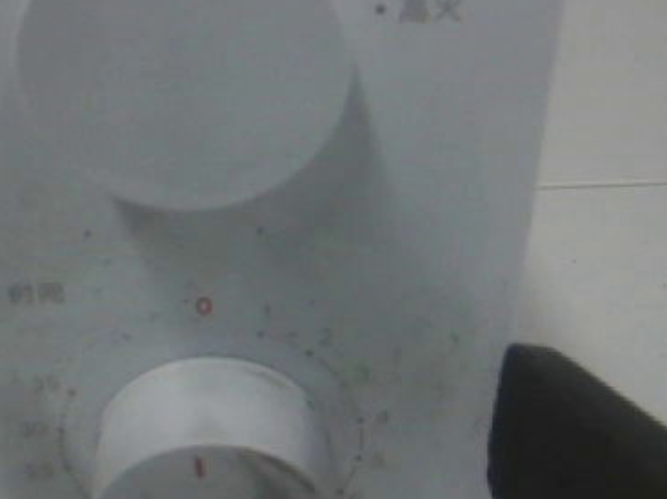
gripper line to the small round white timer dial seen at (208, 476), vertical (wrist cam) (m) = down: 0.013
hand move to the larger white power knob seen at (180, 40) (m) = left: 0.005, up: 0.051, back: 0.006
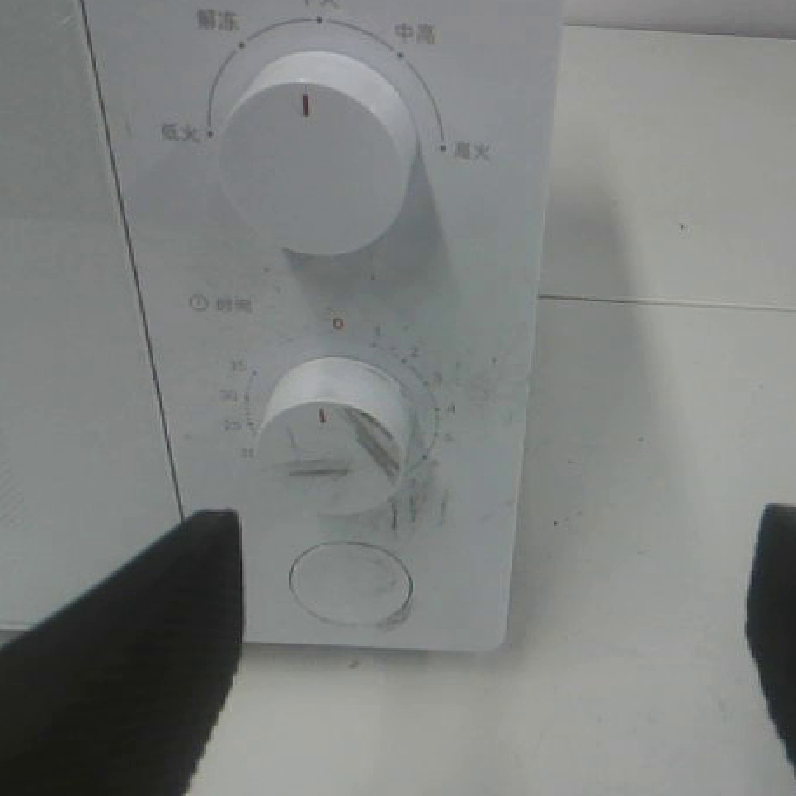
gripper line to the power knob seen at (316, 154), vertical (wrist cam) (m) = up: 0.047
